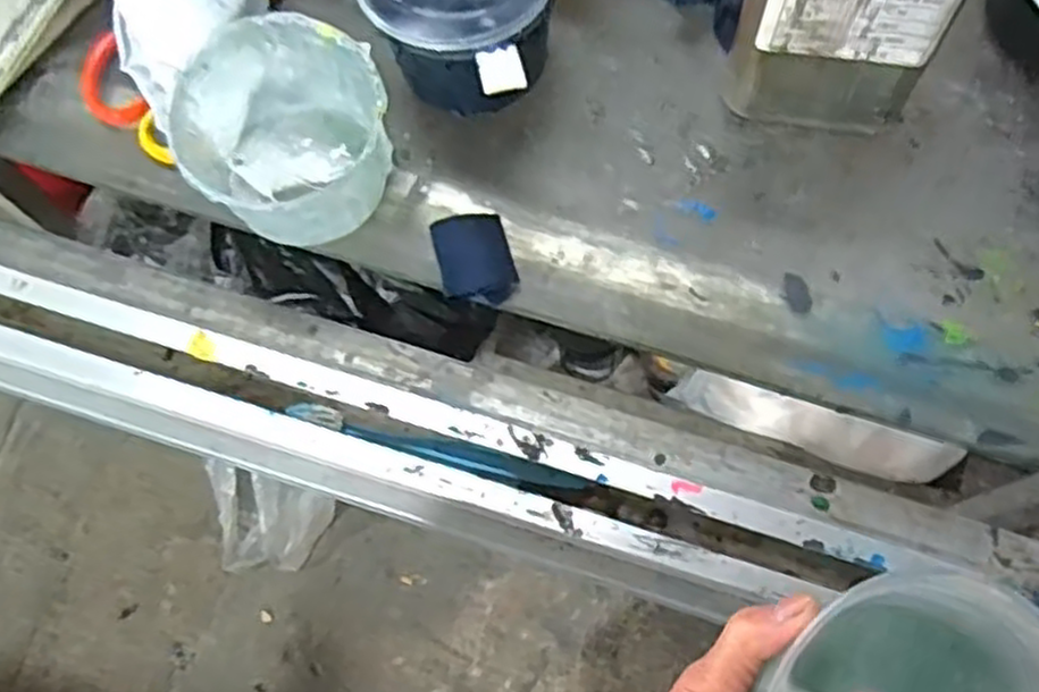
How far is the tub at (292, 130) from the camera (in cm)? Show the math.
Edges: (278, 11), (278, 244)
Actual size ≈ 13.7 cm
Size in pixels = 244 - 11 = 233 px
Focal length ≈ 850 px
Distance = focal length × actual size / size in pixels = 850 × 13.7 / 233 = 50.0 cm
